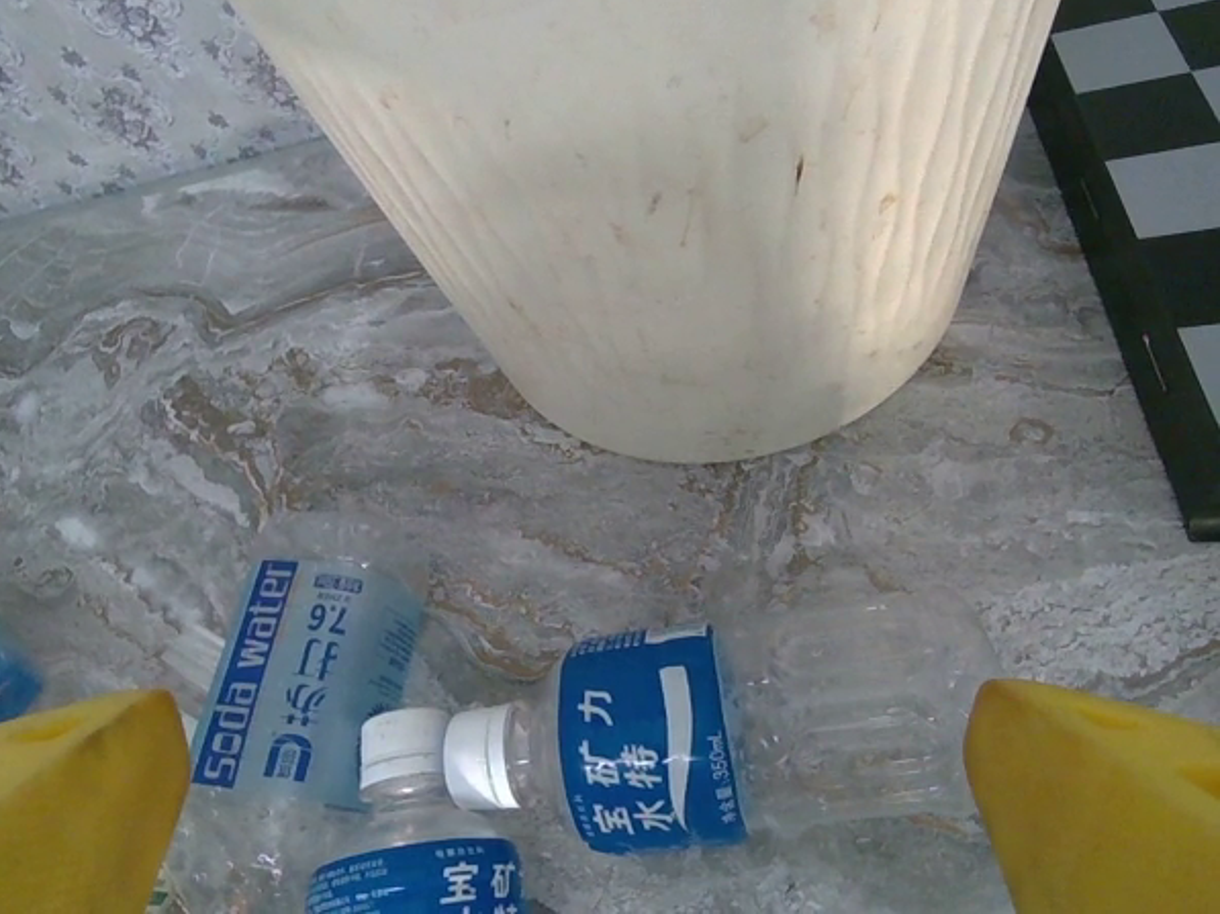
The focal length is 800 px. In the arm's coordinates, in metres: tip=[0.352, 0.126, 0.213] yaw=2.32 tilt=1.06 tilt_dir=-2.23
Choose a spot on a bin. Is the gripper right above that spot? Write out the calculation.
Bin: pixel (689, 178)
Spot straight below the gripper: (756, 871)
Error right in the image ≈ 0.021 m, ignoring height (the point only appears left of the landing spot because of the viewpoint)
Error up in the image ≈ 0.124 m
Image right, in the arm's axes = (cos(yaw), sin(yaw)) = (cos(2.32), sin(2.32)) = (-0.681, 0.732)
Image up, in the arm's axes = (-sin(yaw), cos(yaw)) = (-0.732, -0.681)
Move = error right · image right + error up · image up = 0.021 · (-0.681, 0.732) + 0.124 · (-0.732, -0.681) = (-0.105, -0.069) m
Goal = tip + move = (0.352, 0.126) + (-0.105, -0.069) = (0.247, 0.057) m
Length of the move = √((-0.105)² + (-0.069)²) = 0.126 m
Lined up (within 0.02 m)? 0.126 ≥ 0.02, so no
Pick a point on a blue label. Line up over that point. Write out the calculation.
Blue label: pixel (657, 737)
Spot straight below the gripper: (756, 871)
Error right in the image ≈ -0.015 m
Error up in the image ≈ 0.028 m
Image right, in the arm's axes = (cos(yaw), sin(yaw)) = (cos(2.32), sin(2.32)) = (-0.681, 0.732)
Image up, in the arm's axes = (-sin(yaw), cos(yaw)) = (-0.732, -0.681)
Move = error right · image right + error up · image up = -0.015 · (-0.681, 0.732) + 0.028 · (-0.732, -0.681) = (-0.010, -0.030) m
Goal = tip + move = (0.352, 0.126) + (-0.010, -0.030) = (0.342, 0.096) m
Length of the move = √((-0.010)² + (-0.030)²) = 0.032 m
Lined up before the move (within 0.02 m)? 0.032 ≥ 0.02, so no
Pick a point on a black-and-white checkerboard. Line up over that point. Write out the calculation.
Black-and-white checkerboard: pixel (1139, 138)
Spot straight below the gripper: (756, 871)
Error right in the image ≈ 0.182 m
Error up in the image ≈ 0.231 m
Image right, in the arm's axes = (cos(yaw), sin(yaw)) = (cos(2.32), sin(2.32)) = (-0.681, 0.732)
Image up, in the arm's axes = (-sin(yaw), cos(yaw)) = (-0.732, -0.681)
Move = error right · image right + error up · image up = 0.182 · (-0.681, 0.732) + 0.231 · (-0.732, -0.681) = (-0.293, -0.024) m
Goal = tip + move = (0.352, 0.126) + (-0.293, -0.024) = (0.059, 0.102) m
Length of the move = √((-0.293)² + (-0.024)²) = 0.294 m
Lined up before the move (within 0.02 m)? 0.294 ≥ 0.02, so no
